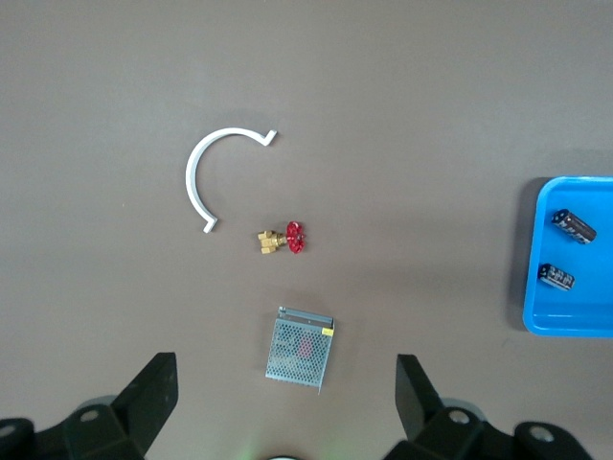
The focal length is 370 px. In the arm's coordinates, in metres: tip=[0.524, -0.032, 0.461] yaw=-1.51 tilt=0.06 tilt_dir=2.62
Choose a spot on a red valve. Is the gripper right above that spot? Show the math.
Red valve: pixel (294, 235)
Going straight down, the gripper lands at: (312, 232)
Offset right in the picture: about -0.027 m
Offset up in the picture: about 0.002 m
Picture right, in the arm's axes = (cos(yaw), sin(yaw)) = (cos(-1.51), sin(-1.51)) = (0.061, -0.998)
Picture up, in the arm's axes = (-sin(yaw), cos(yaw)) = (0.998, 0.061)
Move = offset right * picture right + offset up * picture up = -0.027 * (0.061, -0.998) + 0.002 * (0.998, 0.061) = (0.000, 0.027) m
New position = tip + move = (0.524, -0.032) + (0.000, 0.027) = (0.524, -0.005) m
Length of the move = sqrt(0.000^2 + 0.027^2) = 0.027 m
Lined up (within 0.02 m)? 0.027 >= 0.02, so no
